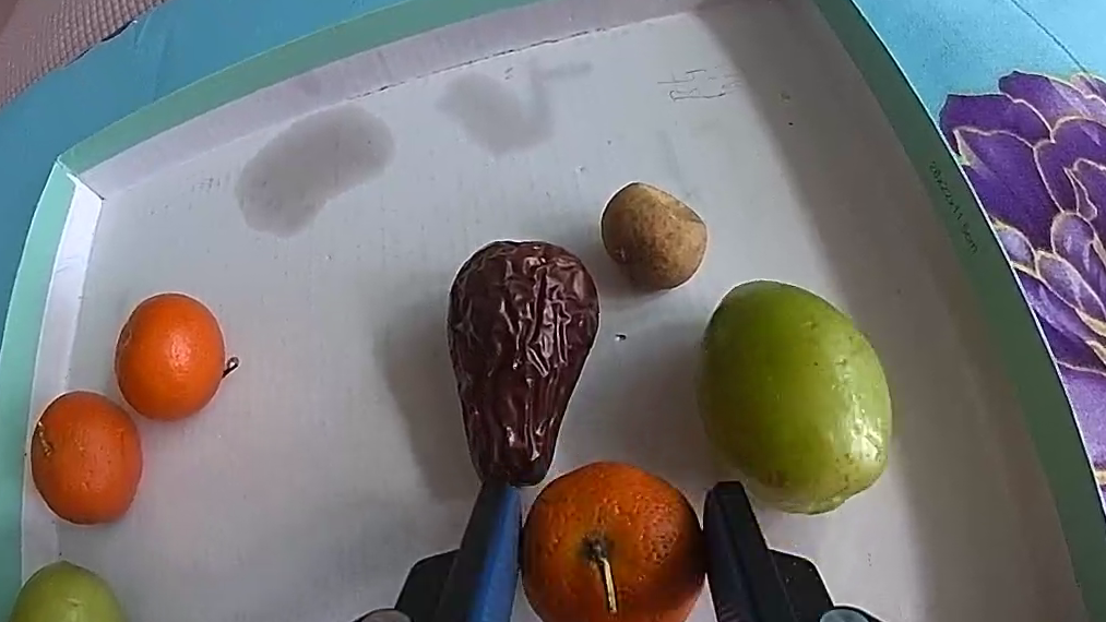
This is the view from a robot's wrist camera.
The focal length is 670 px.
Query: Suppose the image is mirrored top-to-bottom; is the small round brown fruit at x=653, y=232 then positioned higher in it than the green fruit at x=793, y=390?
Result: No.
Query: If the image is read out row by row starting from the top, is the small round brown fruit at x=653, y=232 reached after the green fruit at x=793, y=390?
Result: No.
